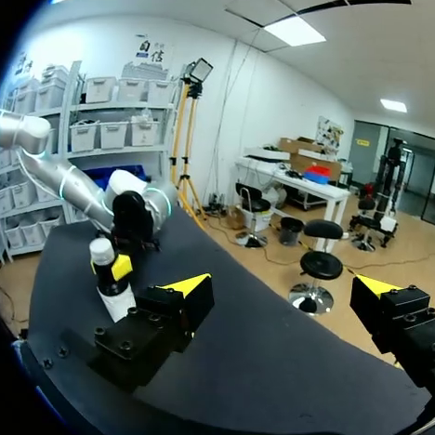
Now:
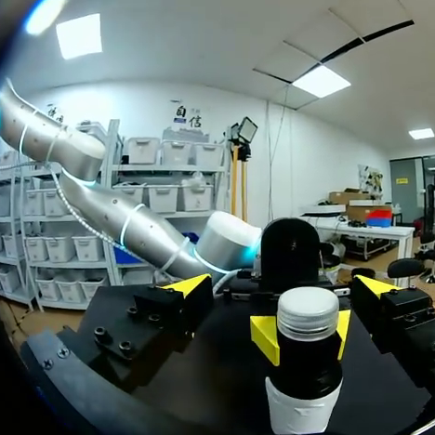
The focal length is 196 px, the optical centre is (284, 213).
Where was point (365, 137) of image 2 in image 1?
[335, 92]
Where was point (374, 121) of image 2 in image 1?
[345, 79]
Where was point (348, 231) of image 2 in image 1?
[283, 180]
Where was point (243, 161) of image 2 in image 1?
[194, 98]
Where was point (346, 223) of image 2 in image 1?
[284, 172]
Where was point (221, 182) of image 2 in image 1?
[170, 118]
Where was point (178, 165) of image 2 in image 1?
[131, 102]
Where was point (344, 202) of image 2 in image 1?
[291, 150]
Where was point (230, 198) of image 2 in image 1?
[175, 134]
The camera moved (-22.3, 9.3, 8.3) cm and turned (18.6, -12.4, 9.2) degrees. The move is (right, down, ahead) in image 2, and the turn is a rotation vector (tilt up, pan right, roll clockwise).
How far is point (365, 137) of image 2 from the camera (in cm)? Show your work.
Match in image 1: (335, 92)
Lens distortion: too large to triangulate
Depth by eye ≈ 369.2 cm
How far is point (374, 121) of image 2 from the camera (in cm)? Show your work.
Match in image 1: (345, 79)
Lens distortion: too large to triangulate
Depth by eye ≈ 294.3 cm
